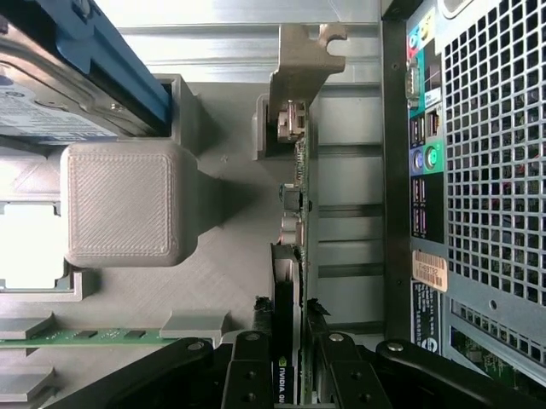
Tell me which of pixel (415, 204) and pixel (252, 336) is more distant from the lens.
My answer is pixel (415, 204).

What depth would a depth sensor at the camera report for pixel (109, 264)?
The camera is 8 cm from pixel (109, 264).

What's the z-distance of pixel (293, 248) from the camera?
It's roughly 15 cm from the lens.

the depth at pixel (491, 81)?
Estimated at 13 cm.

